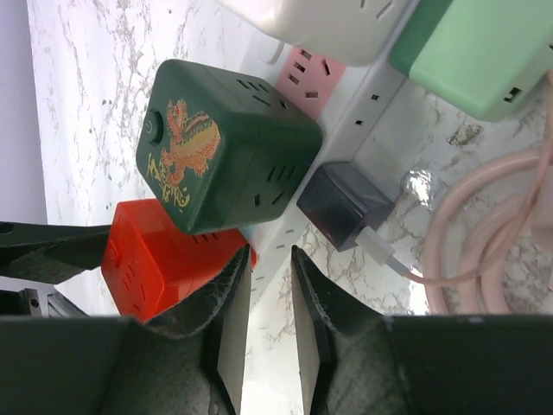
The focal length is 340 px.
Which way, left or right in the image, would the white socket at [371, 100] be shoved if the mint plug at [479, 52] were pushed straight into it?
left
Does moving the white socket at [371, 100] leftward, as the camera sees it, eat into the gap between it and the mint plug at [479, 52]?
no
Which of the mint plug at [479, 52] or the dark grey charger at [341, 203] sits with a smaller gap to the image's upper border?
the mint plug
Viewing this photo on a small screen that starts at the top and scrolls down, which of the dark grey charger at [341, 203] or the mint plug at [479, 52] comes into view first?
the mint plug
